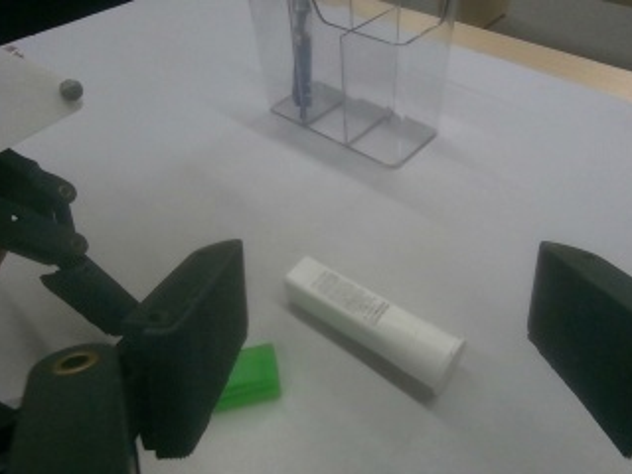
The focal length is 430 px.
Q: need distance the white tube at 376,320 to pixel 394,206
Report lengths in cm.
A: Around 10.0 cm, point to point.
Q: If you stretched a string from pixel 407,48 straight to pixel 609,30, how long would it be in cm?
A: 224.8 cm or so.
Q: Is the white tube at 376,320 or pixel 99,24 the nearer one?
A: The white tube at 376,320 is nearer the lens.
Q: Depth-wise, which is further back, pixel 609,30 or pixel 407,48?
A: Pixel 609,30 is more distant.
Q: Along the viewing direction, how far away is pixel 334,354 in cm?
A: The camera is 20.4 cm from pixel 334,354.
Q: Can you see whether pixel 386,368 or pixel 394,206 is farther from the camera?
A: Pixel 394,206, it's more distant.
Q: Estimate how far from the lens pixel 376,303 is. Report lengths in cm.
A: It's 19.5 cm away.
